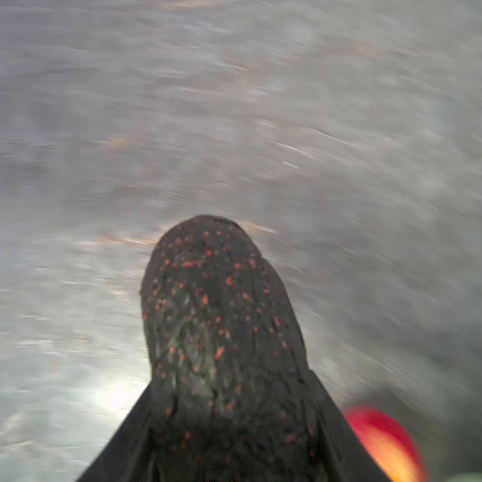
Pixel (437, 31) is 0 mm above the table.
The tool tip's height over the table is 138 mm.
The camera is 241 mm above the table.
